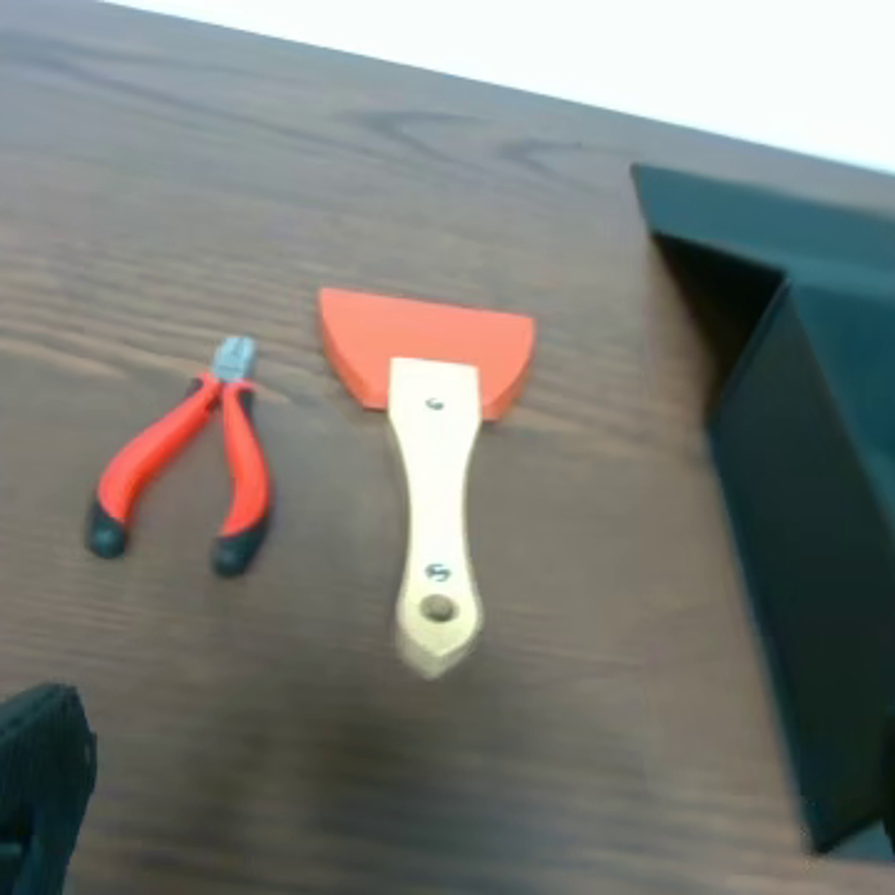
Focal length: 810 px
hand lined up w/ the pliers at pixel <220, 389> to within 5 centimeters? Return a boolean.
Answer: false
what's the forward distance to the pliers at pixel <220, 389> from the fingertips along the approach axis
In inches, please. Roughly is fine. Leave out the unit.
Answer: 8
